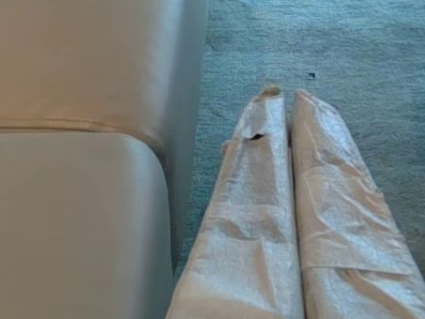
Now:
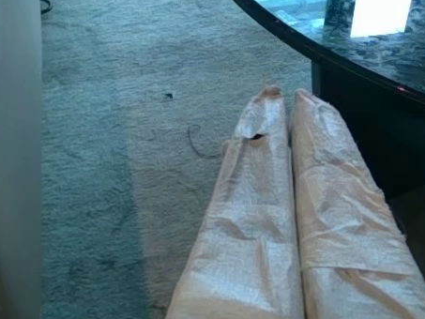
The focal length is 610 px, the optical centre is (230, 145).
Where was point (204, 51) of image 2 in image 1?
[350, 39]
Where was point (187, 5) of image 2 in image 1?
out of view
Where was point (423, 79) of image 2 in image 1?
out of view
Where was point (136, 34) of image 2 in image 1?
[287, 15]
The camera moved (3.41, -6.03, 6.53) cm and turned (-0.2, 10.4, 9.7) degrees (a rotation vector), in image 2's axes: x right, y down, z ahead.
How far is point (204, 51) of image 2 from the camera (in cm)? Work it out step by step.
Same point in image 1: (350, 39)
Lens distortion: small
Without the rotation = (350, 39) rotated by (0.2, -10.4, -9.7) degrees = (219, 29)
Disparity in y = 29 - 51 = -22 px
Pixels from centre = 29 - 145 = -116 px
Depth = (focal length * move down - pixels from centre * move ahead) / disparity = (610 * (-6.03) - (-116) * 6.53) / (-22) = (-3678.3 - (-757.48)) / (-22) = -2920.82 / (-22) = 132.8 cm
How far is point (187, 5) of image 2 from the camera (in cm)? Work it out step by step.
Same point in image 1: out of view, so can't triangulate
Depth by eye: about 149.5 cm
